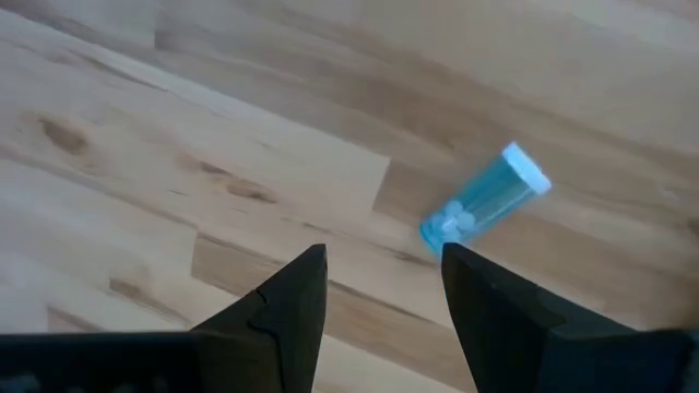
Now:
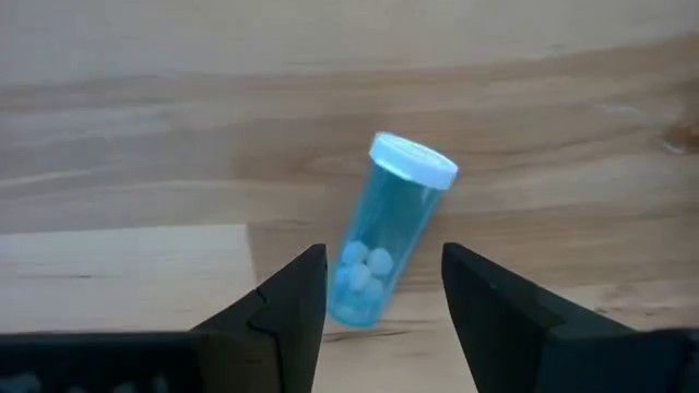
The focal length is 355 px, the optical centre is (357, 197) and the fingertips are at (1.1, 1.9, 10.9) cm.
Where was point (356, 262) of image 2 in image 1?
[451, 214]
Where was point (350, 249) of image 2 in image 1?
[451, 205]
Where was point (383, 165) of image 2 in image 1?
[511, 164]
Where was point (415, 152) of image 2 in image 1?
[529, 165]
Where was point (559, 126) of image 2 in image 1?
[624, 187]
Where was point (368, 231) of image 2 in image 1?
[469, 200]
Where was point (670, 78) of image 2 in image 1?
out of view
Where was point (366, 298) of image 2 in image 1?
[447, 241]
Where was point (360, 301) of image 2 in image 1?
[444, 239]
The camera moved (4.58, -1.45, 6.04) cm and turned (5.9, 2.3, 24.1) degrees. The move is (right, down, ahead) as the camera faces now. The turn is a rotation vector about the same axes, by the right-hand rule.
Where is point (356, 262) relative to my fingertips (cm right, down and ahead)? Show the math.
Same point in image 1: (451, 214)
Lens distortion: small
Corrected for the turn = (451, 214) rotated by (-5.9, -2.3, -24.1) degrees = (443, 213)
Disparity in x = 443 - 356 = 87 px
Pixels from centre = 443 - 357 = 86 px
Depth = (focal length * move right - pixels from centre * move ahead) / disparity = (355 * 4.58 - 86 * 6.04) / 87 = (1625.9 - 519.44) / 87 = 1106.46 / 87 = 12.7 cm
Right of the camera = (x - centre x) * depth / focal length = (356 - 357) * 12.7 / 355 = 0.0 cm
Down from the camera = (y - centre y) * depth / focal length = (262 - 197) * 12.7 / 355 = 2.3 cm
Offset = (right, down, depth) - fingertips = (0.0, 2.3, 12.7) - (1.1, 1.9, 10.9) = (-1.1, 0.4, 1.8) cm
Would closing now pinch that exact spot? no
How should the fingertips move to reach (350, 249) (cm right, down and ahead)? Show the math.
Same point in image 1: (451, 205)
Lens distortion: small
Corrected for the turn = (451, 205) rotated by (-5.9, -2.3, -24.1) degrees = (439, 204)
Disparity in x = 439 - 350 = 89 px
Pixels from centre = 439 - 357 = 82 px
Depth = (focal length * move right - pixels from centre * move ahead) / disparity = (355 * 4.58 - 82 * 6.04) / 89 = (1625.9 - 495.28) / 89 = 1130.62 / 89 = 12.7 cm
Right of the camera = (x - centre x) * depth / focal length = (350 - 357) * 12.7 / 355 = -0.3 cm
Down from the camera = (y - centre y) * depth / focal length = (249 - 197) * 12.7 / 355 = 1.9 cm
Offset = (right, down, depth) - fingertips = (-0.3, 1.9, 12.7) - (1.1, 1.9, 10.9) = (-1.4, 0.0, 1.8) cm
Would closing now pinch that exact spot? no
